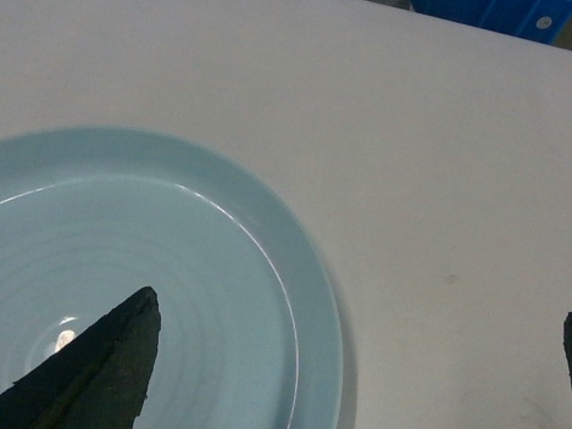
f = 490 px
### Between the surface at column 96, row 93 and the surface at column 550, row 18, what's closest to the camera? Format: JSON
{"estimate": "surface at column 96, row 93"}

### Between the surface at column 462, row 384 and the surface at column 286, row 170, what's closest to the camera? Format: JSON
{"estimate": "surface at column 462, row 384"}

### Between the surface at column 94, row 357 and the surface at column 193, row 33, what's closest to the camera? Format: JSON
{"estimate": "surface at column 94, row 357"}

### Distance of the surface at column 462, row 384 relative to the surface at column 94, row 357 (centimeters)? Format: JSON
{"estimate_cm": 15.5}

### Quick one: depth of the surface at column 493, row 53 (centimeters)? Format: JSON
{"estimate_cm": 29.7}

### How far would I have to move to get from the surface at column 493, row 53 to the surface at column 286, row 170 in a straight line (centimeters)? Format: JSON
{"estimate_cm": 16.7}

